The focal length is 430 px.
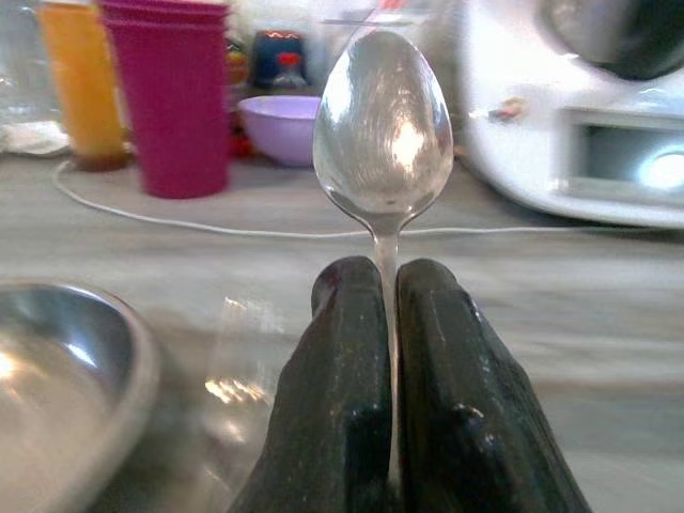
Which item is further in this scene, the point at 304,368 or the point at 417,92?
the point at 417,92

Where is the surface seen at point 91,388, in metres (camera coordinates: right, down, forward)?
(-0.102, 0.057, 0.176)

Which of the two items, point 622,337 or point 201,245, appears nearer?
point 622,337

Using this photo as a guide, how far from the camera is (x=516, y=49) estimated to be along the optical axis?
0.414 meters

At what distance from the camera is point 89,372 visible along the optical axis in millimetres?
180

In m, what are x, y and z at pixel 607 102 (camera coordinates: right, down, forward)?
(0.236, -0.131, 0.386)

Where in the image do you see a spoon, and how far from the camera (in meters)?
[385,128], 0.125 meters

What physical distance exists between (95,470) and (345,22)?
0.569 meters

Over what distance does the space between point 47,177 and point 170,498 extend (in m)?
0.389

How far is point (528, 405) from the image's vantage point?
2.36 inches

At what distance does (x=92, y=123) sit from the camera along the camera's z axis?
0.429 meters

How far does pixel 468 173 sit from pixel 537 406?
47.5cm

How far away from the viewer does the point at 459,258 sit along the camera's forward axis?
32.5 cm

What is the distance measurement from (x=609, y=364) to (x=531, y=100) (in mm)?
257

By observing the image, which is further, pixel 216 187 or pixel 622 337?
pixel 216 187

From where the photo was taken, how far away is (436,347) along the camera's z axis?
6.4 cm

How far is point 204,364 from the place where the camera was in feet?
0.679

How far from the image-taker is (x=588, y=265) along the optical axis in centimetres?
32.9
